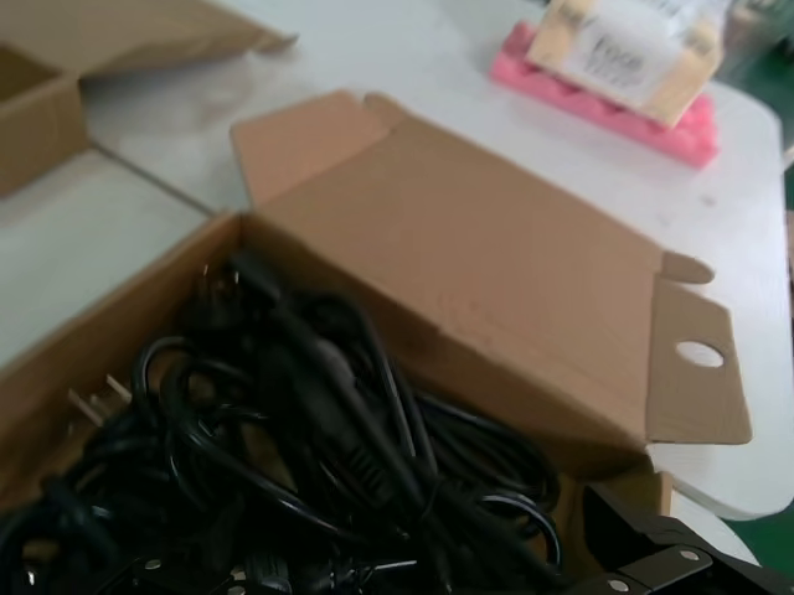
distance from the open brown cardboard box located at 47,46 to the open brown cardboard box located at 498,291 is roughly 33.1 cm
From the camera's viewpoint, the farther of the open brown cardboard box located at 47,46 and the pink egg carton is the pink egg carton.
